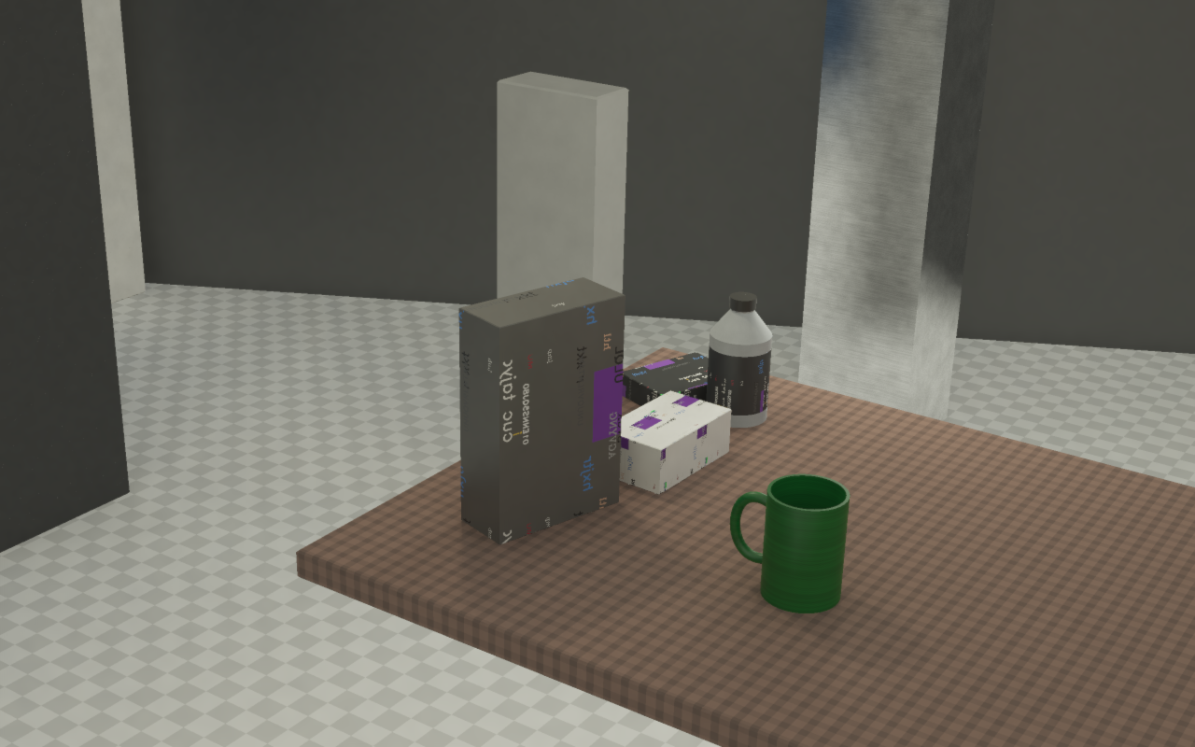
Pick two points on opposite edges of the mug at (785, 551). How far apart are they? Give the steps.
Real size: about 12.3 cm
Opposite edges: (780, 609), (793, 474)
Size in pixels = sqrt((793 - 780)^2 + (609 - 474)^2) = 136 px
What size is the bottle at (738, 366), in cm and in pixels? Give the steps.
Real size: about 15.3 cm
Opposite edges: (735, 427), (743, 292)
Size in pixels = sqrt((743 - 735)^2 + (427 - 292)^2) = 135 px
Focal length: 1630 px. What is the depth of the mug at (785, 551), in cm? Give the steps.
Distance = focal length * real size / size in pixels = 1630 * 12.3 / 136 = 147.4 cm
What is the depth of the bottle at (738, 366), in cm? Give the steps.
Distance = focal length * real size / size in pixels = 1630 * 15.3 / 135 = 184.7 cm
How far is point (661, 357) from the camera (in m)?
2.018
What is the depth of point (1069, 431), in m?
3.992
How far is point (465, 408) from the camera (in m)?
1.553
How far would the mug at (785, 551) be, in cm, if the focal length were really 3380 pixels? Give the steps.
Distance = focal length * real size / size in pixels = 3380 * 12.3 / 136 = 305.7 cm
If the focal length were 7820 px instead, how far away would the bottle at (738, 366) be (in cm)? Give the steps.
Distance = focal length * real size / size in pixels = 7820 * 15.3 / 135 = 886.3 cm
